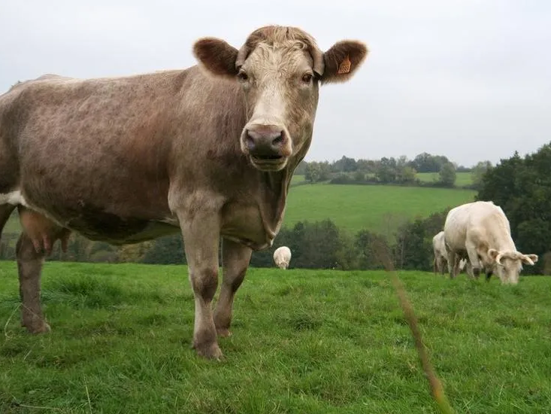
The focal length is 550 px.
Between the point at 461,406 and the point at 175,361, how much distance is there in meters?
2.24

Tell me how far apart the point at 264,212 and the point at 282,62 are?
139 centimetres

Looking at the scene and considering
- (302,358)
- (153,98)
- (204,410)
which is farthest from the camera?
(153,98)

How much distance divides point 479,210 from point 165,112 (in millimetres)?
11560

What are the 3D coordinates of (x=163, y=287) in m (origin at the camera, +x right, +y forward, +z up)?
(-2.12, 10.30, -1.51)

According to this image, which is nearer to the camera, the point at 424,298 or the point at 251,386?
the point at 251,386

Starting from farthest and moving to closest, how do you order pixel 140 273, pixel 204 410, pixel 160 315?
pixel 140 273, pixel 160 315, pixel 204 410

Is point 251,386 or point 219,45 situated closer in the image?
point 251,386

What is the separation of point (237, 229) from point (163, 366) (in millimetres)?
1498

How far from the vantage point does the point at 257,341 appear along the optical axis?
530cm

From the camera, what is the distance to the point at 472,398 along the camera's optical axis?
3481 mm

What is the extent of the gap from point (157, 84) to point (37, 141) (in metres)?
1.56

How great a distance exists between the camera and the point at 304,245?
29.5 metres

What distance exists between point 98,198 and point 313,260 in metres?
19.8

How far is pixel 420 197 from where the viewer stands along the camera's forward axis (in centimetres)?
450

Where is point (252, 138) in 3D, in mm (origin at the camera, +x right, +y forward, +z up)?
(-167, 3887, 492)

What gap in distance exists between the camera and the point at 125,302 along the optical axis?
8.11 metres

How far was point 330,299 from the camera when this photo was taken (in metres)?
7.89

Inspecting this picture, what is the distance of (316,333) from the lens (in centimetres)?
553

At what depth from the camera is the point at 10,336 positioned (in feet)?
19.4

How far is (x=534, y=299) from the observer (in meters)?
8.53

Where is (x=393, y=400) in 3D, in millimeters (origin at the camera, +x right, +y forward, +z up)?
(751, 3506, -1232)

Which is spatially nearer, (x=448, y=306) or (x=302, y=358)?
(x=302, y=358)
